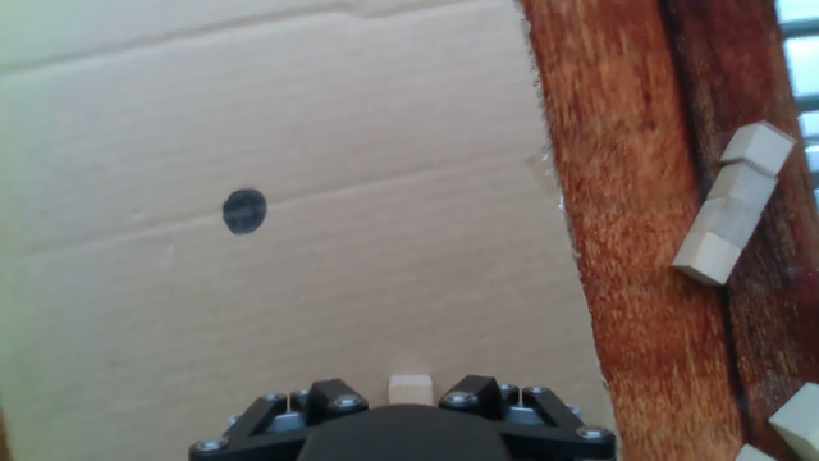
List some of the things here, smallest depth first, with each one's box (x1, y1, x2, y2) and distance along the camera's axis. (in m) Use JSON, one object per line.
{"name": "wooden block", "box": [388, 375, 434, 406], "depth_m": 0.264}
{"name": "wooden block", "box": [673, 232, 741, 286], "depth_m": 0.280}
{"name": "wooden block", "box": [691, 197, 761, 250], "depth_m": 0.282}
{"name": "brown cardboard sheet", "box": [0, 0, 613, 461], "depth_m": 0.282}
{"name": "wooden block", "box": [722, 122, 795, 177], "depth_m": 0.283}
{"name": "wooden block", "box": [708, 163, 778, 214], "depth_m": 0.283}

